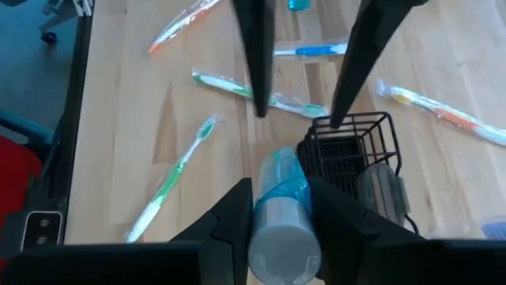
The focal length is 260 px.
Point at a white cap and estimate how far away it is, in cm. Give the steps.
Location: (285, 252)
Endpoints: (251, 241), (317, 241)
Span in the image = 317 − 251 = 66 px
Physical span ≈ 1.9 cm
Depth = focal length × physical span / span in the image = 260 × 1.9 / 66 = 7.5 cm
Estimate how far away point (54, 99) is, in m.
1.23
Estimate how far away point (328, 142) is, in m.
0.33
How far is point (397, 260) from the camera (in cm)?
4.7
